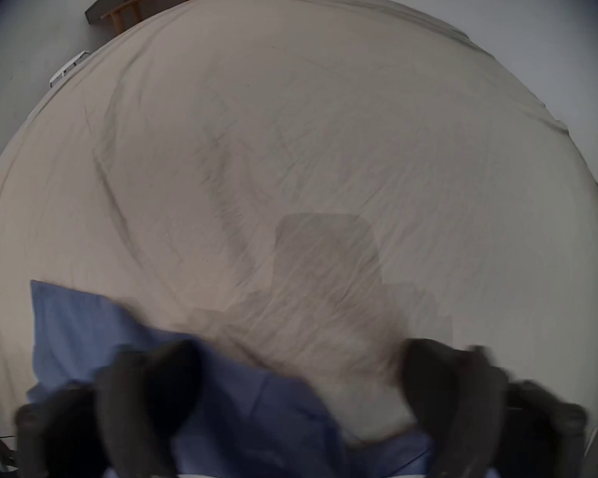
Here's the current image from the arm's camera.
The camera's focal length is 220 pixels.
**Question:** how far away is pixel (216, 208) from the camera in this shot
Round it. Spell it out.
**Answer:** Eleven centimetres.

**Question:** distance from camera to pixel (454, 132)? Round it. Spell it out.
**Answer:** Fifteen centimetres.

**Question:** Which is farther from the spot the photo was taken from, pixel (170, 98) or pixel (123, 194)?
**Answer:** Pixel (170, 98).

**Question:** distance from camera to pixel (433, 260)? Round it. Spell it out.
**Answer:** Eleven centimetres.

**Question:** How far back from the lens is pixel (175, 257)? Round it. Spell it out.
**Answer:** Ten centimetres.

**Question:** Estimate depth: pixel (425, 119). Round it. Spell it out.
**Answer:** Fifteen centimetres.

